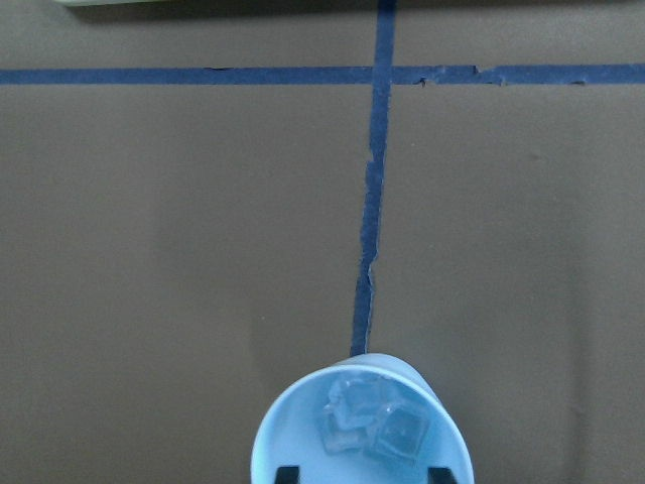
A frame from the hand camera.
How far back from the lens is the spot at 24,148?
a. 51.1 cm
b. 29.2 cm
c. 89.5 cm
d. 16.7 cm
b. 29.2 cm
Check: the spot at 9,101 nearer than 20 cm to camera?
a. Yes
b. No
b. No
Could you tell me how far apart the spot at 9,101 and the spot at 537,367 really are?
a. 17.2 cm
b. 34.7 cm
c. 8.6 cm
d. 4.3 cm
b. 34.7 cm
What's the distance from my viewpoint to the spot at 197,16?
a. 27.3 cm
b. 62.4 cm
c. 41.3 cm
a. 27.3 cm
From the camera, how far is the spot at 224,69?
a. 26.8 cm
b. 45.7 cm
a. 26.8 cm
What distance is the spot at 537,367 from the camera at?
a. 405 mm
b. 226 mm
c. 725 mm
b. 226 mm
